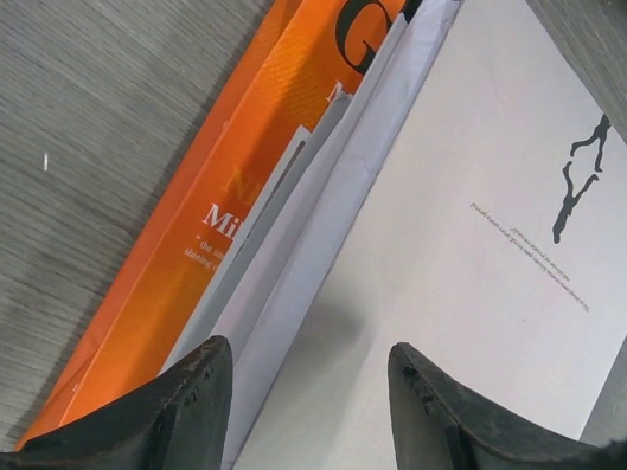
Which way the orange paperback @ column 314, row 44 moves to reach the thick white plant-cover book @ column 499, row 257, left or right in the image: right.
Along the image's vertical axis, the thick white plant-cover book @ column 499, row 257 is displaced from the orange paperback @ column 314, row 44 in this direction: down.
